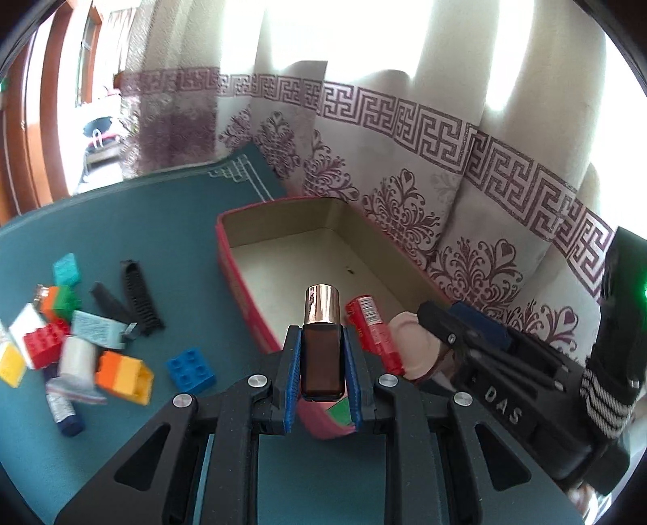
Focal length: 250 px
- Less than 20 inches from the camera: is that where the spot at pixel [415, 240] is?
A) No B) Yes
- B
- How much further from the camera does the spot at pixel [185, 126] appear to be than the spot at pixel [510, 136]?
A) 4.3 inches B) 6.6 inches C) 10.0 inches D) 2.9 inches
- C
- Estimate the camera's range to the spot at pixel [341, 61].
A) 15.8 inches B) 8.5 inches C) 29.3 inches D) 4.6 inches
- B
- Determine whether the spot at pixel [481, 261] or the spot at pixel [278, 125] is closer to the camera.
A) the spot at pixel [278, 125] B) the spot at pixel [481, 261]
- B
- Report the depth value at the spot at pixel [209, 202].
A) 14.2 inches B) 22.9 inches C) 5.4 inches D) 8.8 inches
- A
